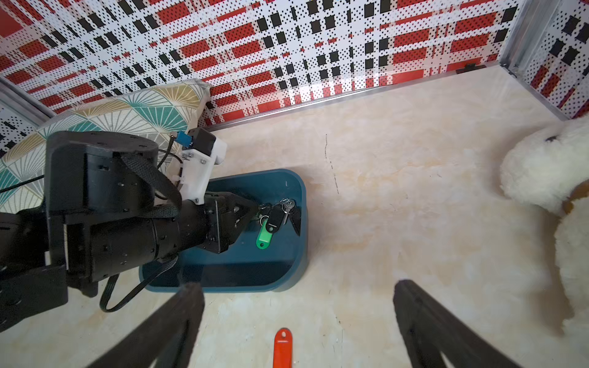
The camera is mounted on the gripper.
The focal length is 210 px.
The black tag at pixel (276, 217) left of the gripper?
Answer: yes
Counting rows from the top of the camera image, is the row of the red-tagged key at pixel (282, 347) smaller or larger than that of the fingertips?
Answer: The row number is larger for the red-tagged key at pixel (282, 347).
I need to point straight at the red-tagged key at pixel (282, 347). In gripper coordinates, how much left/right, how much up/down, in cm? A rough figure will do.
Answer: Move the gripper 2 centimetres to the left and 19 centimetres down.
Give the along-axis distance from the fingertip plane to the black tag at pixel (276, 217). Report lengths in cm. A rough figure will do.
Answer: 22 centimetres ahead.
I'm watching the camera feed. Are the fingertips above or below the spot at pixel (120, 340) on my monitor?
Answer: The fingertips appear above the spot at pixel (120, 340) in the image.
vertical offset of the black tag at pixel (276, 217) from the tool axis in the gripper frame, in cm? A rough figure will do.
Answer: In the gripper frame, the vertical correction needed to align with the black tag at pixel (276, 217) is 12 centimetres down.
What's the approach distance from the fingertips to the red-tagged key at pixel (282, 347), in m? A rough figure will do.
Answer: 0.08 metres or so.
